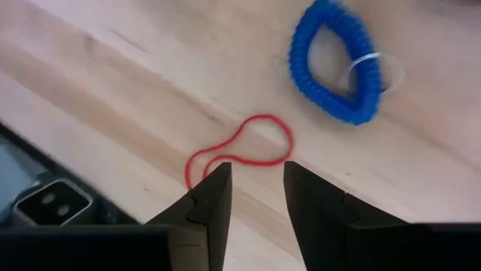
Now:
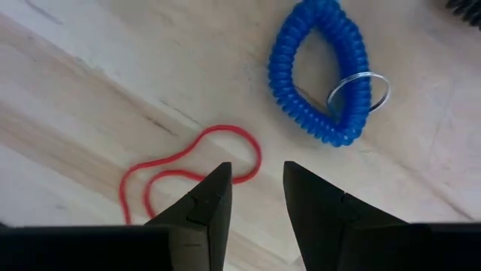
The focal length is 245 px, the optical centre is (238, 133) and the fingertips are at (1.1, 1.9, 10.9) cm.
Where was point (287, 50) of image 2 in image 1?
[301, 47]
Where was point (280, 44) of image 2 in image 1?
[296, 43]
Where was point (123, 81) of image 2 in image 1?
[187, 88]
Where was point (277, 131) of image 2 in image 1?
[304, 115]
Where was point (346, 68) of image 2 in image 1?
[353, 54]
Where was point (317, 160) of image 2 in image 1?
[344, 140]
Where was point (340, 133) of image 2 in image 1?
[359, 112]
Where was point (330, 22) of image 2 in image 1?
[331, 19]
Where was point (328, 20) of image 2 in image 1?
[329, 17]
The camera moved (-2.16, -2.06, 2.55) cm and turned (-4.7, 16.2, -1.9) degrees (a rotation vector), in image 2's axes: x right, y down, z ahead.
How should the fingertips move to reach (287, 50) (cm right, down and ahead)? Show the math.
Match in image 1: (301, 47)
Lens distortion: small
Without the rotation = (301, 47) rotated by (4.7, -16.2, 1.9) degrees = (234, 28)
Shift in x = 234 - 287 = -53 px
Pixels from centre = 234 - 238 = -4 px
Depth = (focal length * move right - pixels from centre * move ahead) / shift = (245 * (-2.16) - (-4) * 2.55) / (-53) = (-529.2 - (-10.2)) / (-53) = -519 / (-53) = 9.8 cm
Right of the camera = (x - centre x) * depth / focal length = (287 - 238) * 9.8 / 245 = 2.0 cm
Down from the camera = (y - centre y) * depth / focal length = (50 - 133) * 9.8 / 245 = -3.3 cm
From the fingertips = (right, down, depth) - fingertips = (2.0, -3.3, 9.8) - (1.1, 1.9, 10.9) = (0.9, -5.2, -1.1) cm
Between the fingers? no
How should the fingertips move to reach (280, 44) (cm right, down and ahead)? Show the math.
Match in image 1: (296, 43)
Lens distortion: small
Without the rotation = (296, 43) rotated by (4.7, -16.2, 1.9) degrees = (230, 23)
Shift in x = 230 - 280 = -50 px
Pixels from centre = 230 - 238 = -8 px
Depth = (focal length * move right - pixels from centre * move ahead) / shift = (245 * (-2.16) - (-8) * 2.55) / (-50) = (-529.2 - (-20.4)) / (-50) = -508.8 / (-50) = 10.2 cm
Right of the camera = (x - centre x) * depth / focal length = (280 - 238) * 10.2 / 245 = 1.7 cm
Down from the camera = (y - centre y) * depth / focal length = (44 - 133) * 10.2 / 245 = -3.7 cm
From the fingertips = (right, down, depth) - fingertips = (1.7, -3.7, 10.2) - (1.1, 1.9, 10.9) = (0.6, -5.6, -0.7) cm
Between the fingers? no
